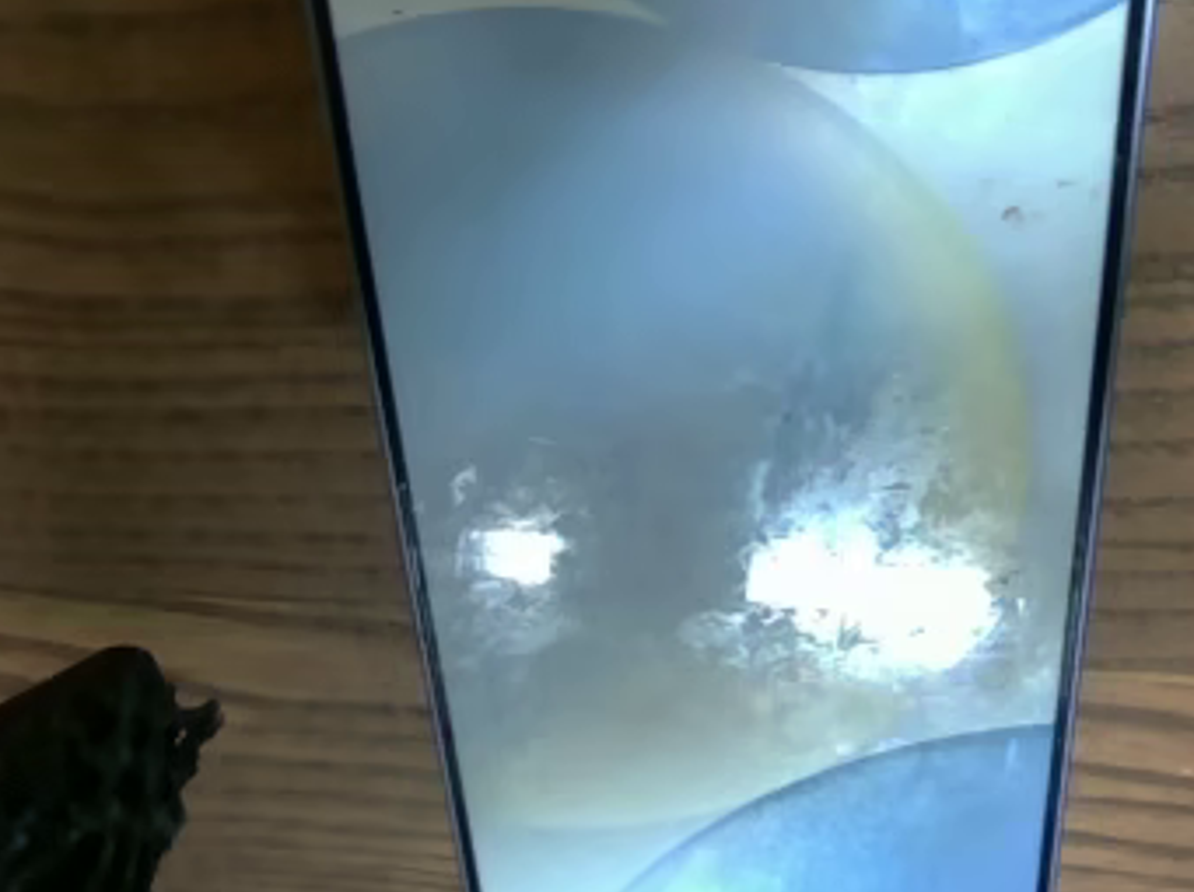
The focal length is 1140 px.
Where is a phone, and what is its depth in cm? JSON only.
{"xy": [737, 43], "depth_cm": 10.2}
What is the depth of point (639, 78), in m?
0.103
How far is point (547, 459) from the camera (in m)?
0.119
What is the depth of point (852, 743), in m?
0.134
